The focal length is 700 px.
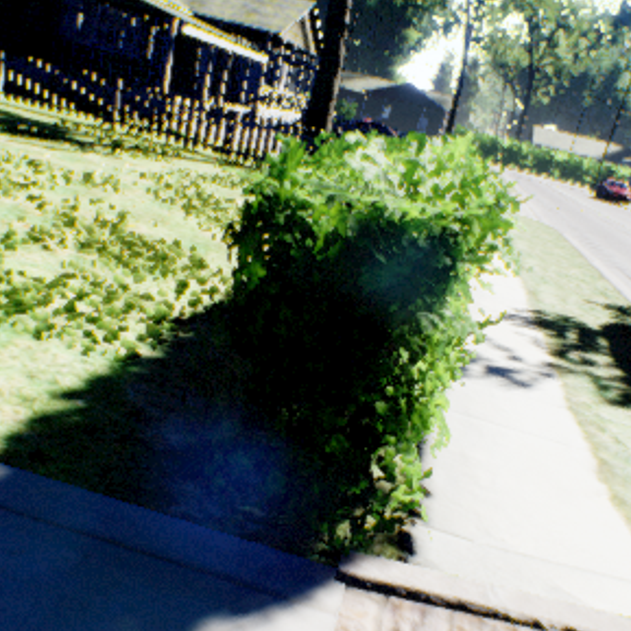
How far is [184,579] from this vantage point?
115 inches

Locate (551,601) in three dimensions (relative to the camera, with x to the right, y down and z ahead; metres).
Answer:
(1.12, 1.36, 3.20)

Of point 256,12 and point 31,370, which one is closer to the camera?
point 31,370

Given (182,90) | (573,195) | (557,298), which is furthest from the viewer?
(573,195)

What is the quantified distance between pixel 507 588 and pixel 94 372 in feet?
9.76

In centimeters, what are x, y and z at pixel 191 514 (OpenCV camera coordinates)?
(-61, 99, 341)

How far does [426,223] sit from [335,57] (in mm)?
17354

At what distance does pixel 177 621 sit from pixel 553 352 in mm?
5803

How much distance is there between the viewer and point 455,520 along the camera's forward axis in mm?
3722

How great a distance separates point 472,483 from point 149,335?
2.77 m

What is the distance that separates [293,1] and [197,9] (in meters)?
5.89

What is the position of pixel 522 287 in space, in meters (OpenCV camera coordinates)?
(3.23, -0.41, 10.85)

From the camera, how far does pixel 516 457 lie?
4.67m

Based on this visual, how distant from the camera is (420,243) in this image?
2.76m

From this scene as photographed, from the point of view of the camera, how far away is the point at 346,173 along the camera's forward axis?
3409 mm

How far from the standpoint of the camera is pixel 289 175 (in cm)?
296

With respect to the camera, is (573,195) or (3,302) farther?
(573,195)

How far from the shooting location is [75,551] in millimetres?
2941

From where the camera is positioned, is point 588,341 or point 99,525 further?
point 588,341

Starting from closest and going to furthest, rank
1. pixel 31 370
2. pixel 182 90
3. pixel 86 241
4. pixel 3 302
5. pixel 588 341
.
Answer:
pixel 31 370 < pixel 3 302 < pixel 86 241 < pixel 588 341 < pixel 182 90

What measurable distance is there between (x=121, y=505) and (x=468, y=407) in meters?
2.96

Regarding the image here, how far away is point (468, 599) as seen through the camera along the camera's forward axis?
3.09 metres

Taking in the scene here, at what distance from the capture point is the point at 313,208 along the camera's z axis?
122 inches
